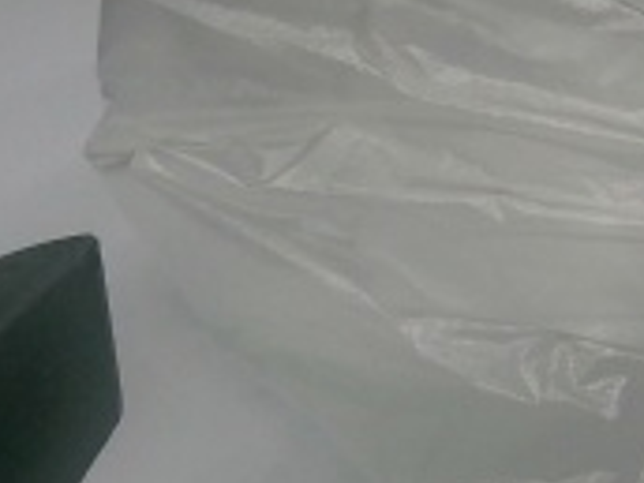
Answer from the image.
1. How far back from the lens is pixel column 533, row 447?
4.6 inches
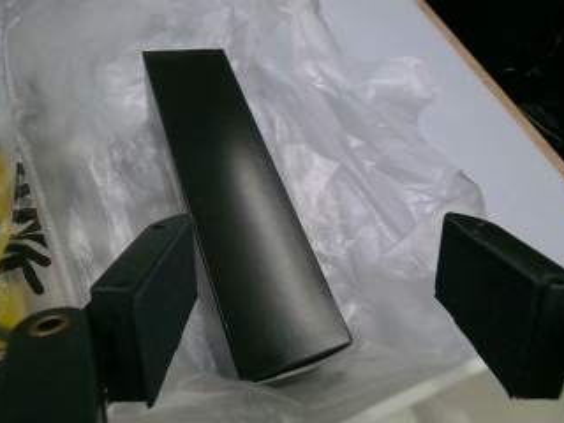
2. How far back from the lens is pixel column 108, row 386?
2.6 inches
